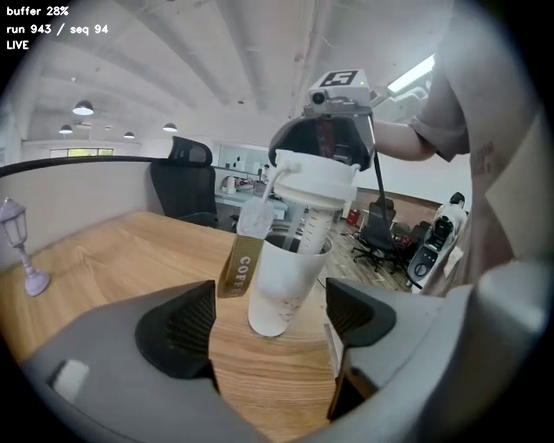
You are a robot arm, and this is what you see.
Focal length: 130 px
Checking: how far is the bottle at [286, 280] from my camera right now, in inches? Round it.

4 in.

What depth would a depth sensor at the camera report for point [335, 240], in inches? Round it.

109 in.

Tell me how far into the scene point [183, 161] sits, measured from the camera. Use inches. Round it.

26 in.

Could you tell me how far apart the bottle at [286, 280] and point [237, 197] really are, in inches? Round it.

46 in.

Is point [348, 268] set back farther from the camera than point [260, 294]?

Yes.

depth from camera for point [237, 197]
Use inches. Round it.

47 in.

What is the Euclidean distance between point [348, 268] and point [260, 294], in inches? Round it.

81 in.

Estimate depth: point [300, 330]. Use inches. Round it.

7 in.

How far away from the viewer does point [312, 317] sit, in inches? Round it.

8 in.

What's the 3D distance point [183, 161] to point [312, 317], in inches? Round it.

38 in.

